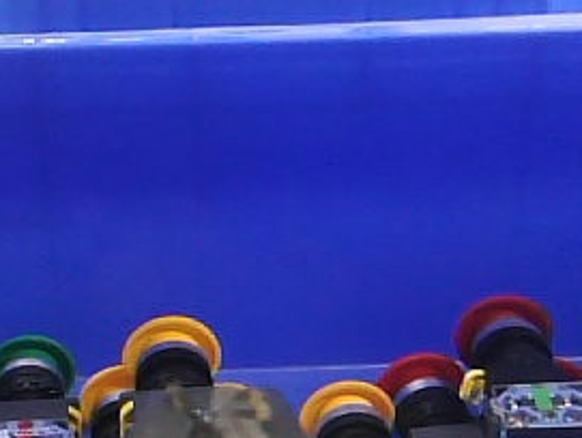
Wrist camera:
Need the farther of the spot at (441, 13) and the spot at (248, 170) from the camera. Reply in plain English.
The spot at (441, 13) is the more distant one.
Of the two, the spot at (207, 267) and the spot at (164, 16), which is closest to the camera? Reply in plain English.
The spot at (207, 267) is nearer the lens.
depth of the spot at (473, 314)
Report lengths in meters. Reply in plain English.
0.429 metres.
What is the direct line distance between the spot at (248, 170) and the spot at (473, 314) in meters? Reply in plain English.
~0.109 metres
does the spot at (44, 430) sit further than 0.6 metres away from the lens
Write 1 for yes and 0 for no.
0
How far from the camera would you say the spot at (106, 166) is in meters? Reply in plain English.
It's about 0.435 metres away.
